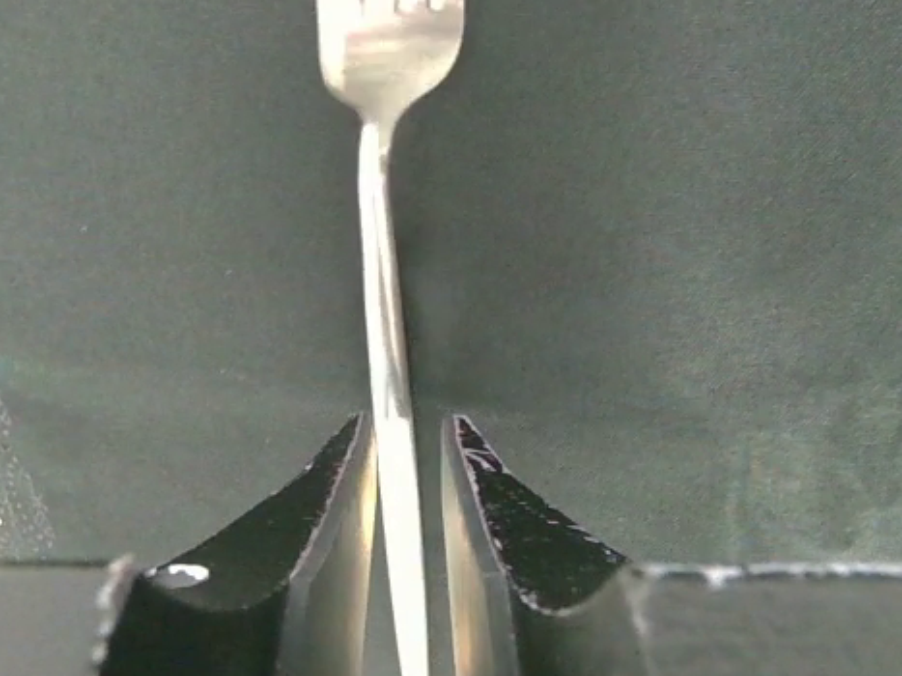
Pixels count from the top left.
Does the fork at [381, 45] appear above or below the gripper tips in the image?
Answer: above
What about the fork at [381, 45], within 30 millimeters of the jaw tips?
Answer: no
